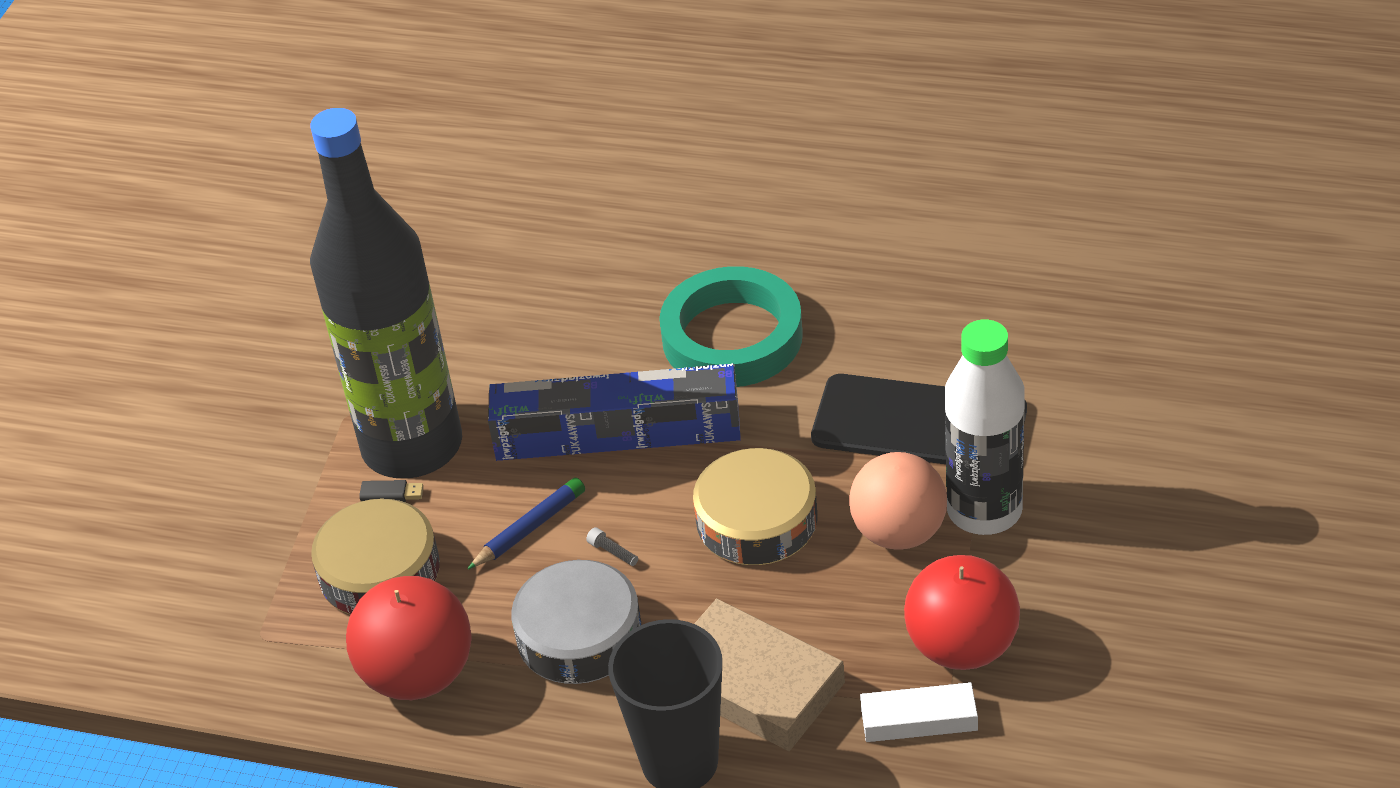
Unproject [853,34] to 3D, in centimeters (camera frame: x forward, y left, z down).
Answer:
(208.4, -13.2, -30.8)

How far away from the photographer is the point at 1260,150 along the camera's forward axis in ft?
6.351

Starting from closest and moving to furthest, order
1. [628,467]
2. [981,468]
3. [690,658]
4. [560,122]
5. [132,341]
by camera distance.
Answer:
[690,658] → [981,468] → [628,467] → [132,341] → [560,122]

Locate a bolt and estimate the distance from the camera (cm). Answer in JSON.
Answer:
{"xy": [612, 547], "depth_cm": 168.7}

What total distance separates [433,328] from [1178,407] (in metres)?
0.535

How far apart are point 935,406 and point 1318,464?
27.1cm

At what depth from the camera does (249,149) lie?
6.702 feet

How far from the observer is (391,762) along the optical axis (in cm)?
158.7

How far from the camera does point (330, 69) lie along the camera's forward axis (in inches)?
83.10

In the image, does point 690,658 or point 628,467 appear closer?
point 690,658

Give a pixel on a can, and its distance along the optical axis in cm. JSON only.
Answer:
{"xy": [372, 549], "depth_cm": 167.0}

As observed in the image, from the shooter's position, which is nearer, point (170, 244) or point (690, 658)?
point (690, 658)

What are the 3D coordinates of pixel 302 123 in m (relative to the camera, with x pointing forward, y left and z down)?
(2.061, 0.337, -0.229)

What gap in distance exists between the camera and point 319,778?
2616mm

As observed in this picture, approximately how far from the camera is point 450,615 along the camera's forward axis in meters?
1.586

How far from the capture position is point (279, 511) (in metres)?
1.750

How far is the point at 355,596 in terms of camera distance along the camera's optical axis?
5.423 ft

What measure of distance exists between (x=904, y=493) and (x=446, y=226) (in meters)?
0.511

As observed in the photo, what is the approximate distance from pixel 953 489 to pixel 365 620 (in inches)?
16.06
